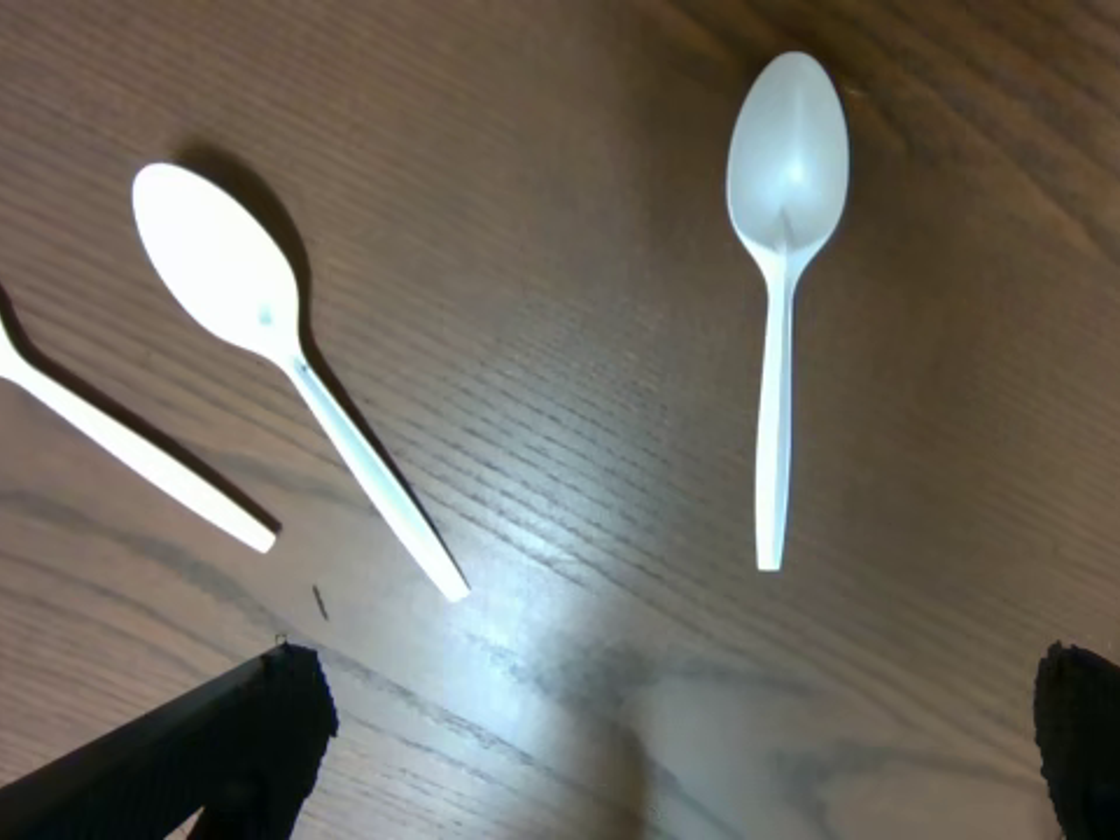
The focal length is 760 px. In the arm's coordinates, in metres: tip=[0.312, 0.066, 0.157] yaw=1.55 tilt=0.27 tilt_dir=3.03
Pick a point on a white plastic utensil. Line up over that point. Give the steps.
White plastic utensil: at (789, 143)
Where the gripper would land: (658, 426)
Offset right in the image ≈ 0.040 m
Offset up in the image ≈ 0.091 m
Image right, in the arm's axes = (cos(yaw), sin(yaw)) = (cos(1.55), sin(1.55)) = (0.021, 1.000)
Image up, in the arm's axes = (-sin(yaw), cos(yaw)) = (-1.000, 0.021)
Move = offset right × image right + offset up × image up = 0.040 × (0.021, 1.000) + 0.091 × (-1.000, 0.021) = (-0.090, 0.042) m
Target = tip + move = (0.312, 0.066) + (-0.090, 0.042) = (0.222, 0.108) m
Length of the move = √((-0.090)² + 0.042²) = 0.099 m
Already lined up (within 0.02 m)? 0.099 ≥ 0.02, so no
